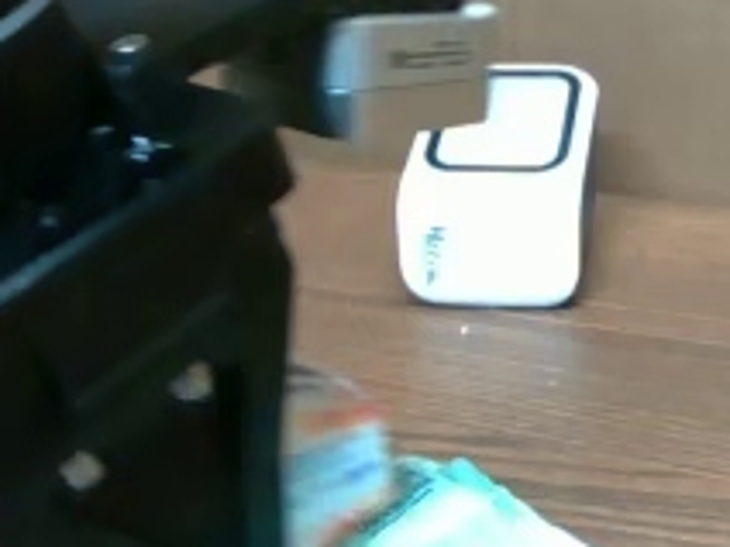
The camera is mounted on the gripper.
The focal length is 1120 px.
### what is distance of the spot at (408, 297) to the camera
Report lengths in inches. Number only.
22.6

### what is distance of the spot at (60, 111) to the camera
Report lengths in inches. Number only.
6.9

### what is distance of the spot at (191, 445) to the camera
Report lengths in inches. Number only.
7.4

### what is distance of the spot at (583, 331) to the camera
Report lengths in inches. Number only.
20.4

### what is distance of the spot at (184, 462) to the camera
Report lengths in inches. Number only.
7.4

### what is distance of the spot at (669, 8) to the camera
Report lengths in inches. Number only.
23.7

